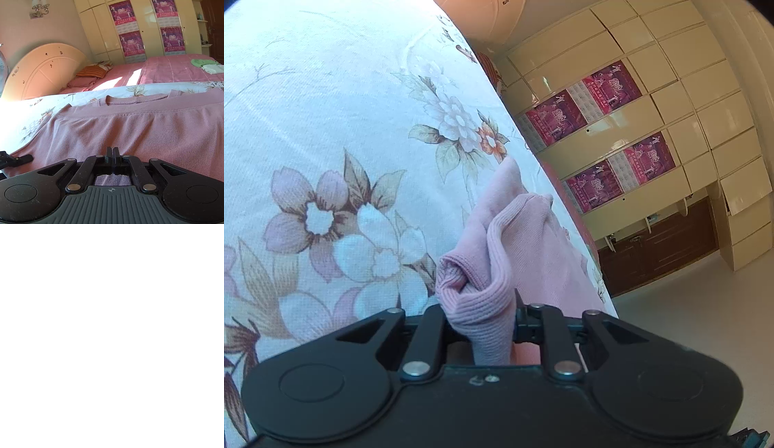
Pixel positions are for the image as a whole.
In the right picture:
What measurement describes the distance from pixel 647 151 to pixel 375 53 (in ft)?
8.13

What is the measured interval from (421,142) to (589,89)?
2.31m

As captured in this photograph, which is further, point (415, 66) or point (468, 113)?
point (468, 113)

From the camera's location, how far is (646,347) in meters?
0.06

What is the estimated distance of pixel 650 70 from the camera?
64.11 inches

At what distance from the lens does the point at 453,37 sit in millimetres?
314

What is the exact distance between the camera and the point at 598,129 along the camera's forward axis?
6.749 feet

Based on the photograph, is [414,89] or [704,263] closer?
[414,89]

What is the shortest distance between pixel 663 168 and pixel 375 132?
2591mm

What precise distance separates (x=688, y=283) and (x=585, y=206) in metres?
1.88

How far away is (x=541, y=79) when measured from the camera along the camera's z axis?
6.508 ft

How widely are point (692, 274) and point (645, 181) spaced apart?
5.459 feet

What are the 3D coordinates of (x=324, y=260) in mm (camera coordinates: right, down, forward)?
(-66, 10, 84)

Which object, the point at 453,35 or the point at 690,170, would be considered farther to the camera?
the point at 690,170

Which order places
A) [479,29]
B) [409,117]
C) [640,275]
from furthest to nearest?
[640,275]
[479,29]
[409,117]

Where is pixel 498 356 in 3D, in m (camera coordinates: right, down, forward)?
(0.002, 0.049, 0.097)

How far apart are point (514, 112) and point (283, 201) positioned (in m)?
2.41

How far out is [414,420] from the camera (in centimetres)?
4.4

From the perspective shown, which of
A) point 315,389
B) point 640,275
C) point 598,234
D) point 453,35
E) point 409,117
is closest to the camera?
point 315,389

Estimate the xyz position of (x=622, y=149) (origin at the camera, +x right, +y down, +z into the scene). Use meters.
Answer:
(1.200, -0.783, 2.071)

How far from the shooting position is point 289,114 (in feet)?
0.27

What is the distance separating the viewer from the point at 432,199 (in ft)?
0.51

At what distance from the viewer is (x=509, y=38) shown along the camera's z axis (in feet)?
5.45
